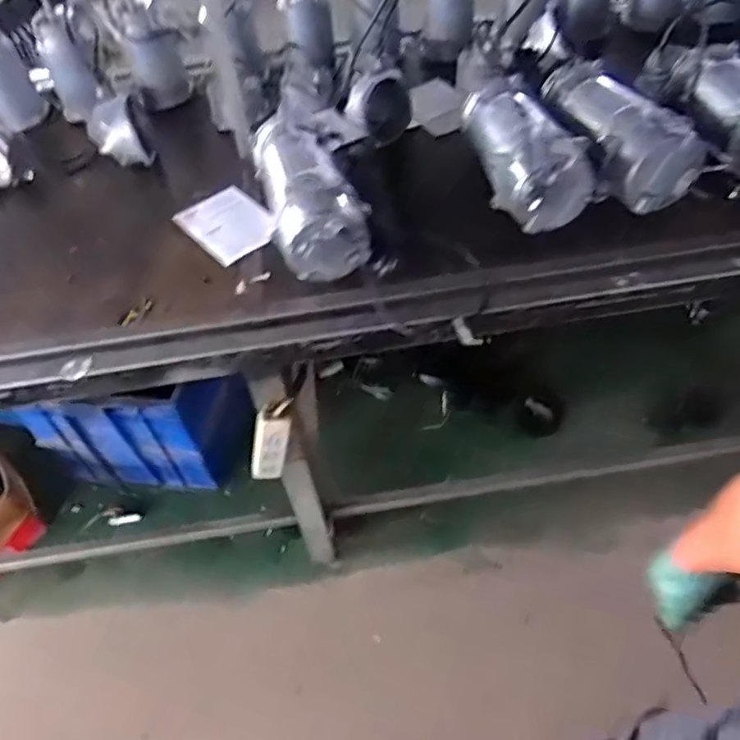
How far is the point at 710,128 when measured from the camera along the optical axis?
3.444 ft

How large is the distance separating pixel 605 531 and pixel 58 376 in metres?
1.330

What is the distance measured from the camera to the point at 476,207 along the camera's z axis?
1.543 m

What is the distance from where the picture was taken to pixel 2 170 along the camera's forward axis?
1.337 m

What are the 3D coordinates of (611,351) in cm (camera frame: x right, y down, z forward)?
(79.1, -6.0, 207.6)

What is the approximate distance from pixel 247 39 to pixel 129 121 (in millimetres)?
420

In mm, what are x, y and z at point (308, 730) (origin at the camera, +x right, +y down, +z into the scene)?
(-123, 713, 1255)

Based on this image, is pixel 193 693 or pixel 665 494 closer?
pixel 193 693

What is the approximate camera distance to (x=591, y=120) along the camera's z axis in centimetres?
111.3

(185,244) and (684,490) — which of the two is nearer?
(185,244)

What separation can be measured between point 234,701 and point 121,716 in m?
0.225

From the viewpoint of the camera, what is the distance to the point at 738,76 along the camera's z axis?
3.728 ft

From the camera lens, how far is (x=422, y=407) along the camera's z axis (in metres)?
2.009

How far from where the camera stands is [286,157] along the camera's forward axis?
1.094 meters

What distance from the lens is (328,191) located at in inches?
39.06

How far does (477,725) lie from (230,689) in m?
0.495

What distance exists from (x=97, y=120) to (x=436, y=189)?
2.493ft

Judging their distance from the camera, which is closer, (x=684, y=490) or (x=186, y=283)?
(x=186, y=283)

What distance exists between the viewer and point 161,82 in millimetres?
1535

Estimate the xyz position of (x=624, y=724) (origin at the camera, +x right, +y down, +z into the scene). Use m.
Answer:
(0.494, 0.686, 1.230)

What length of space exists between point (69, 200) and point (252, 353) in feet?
2.445

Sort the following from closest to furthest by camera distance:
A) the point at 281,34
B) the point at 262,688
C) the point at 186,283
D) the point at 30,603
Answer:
the point at 186,283, the point at 262,688, the point at 281,34, the point at 30,603

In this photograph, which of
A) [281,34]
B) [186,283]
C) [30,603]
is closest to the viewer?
[186,283]
